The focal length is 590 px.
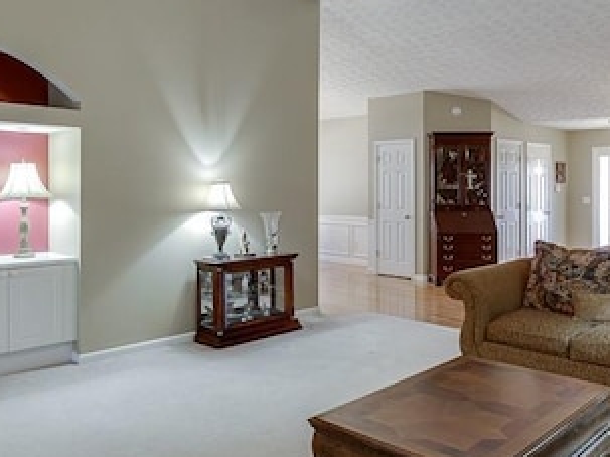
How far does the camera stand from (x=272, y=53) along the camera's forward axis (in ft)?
18.2

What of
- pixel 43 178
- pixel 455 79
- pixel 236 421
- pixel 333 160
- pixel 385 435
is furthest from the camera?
pixel 333 160

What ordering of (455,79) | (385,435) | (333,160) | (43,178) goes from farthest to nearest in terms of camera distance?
(333,160)
(455,79)
(43,178)
(385,435)

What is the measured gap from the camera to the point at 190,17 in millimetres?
4874

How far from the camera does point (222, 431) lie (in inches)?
129

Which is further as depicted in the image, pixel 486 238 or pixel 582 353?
pixel 486 238

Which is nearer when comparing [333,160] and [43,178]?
[43,178]

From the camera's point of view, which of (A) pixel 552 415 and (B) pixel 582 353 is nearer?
(A) pixel 552 415

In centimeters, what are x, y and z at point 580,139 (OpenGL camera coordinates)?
(502, 166, -1107)

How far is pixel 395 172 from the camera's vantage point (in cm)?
856

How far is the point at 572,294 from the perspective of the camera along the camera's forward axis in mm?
4012

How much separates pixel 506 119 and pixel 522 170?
94cm

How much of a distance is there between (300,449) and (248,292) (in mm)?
2363

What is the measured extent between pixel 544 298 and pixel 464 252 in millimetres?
4100

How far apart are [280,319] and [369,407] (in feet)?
9.74

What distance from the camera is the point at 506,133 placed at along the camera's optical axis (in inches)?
370

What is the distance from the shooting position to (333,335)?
5346 millimetres

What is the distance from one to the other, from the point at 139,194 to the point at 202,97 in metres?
1.03

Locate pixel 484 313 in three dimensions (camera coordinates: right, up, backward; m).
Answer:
(1.17, -0.54, -4.02)

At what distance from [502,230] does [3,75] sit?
24.4ft

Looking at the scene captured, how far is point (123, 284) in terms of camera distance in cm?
464

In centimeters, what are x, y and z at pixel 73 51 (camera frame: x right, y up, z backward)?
(-173, 132, -419)

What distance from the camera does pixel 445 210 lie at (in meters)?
8.31
